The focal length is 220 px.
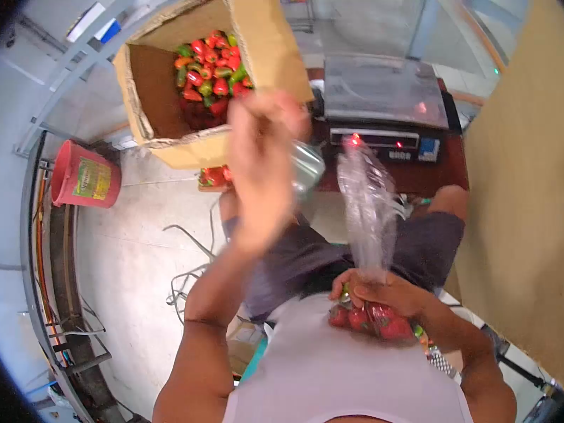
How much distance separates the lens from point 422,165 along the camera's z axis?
520 mm

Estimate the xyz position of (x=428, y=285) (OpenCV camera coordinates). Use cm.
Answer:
(32.0, 16.9, 38.2)

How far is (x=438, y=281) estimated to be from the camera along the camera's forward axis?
376 mm

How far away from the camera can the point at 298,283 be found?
0.48 metres

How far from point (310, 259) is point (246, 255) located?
0.27 meters

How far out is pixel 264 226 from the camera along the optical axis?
8.13 inches

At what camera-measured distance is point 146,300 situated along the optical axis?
4.000 feet

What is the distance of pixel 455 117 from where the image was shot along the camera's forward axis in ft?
1.61

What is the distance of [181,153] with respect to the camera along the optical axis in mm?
424

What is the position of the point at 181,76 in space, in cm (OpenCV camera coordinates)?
(-33.3, -42.8, 54.7)

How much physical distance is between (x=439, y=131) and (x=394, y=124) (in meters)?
0.14

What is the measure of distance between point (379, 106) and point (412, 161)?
190 mm

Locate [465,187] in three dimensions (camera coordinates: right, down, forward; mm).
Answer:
(574, -66, 496)

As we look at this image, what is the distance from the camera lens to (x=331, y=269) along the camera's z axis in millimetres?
474

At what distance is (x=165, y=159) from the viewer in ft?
1.47
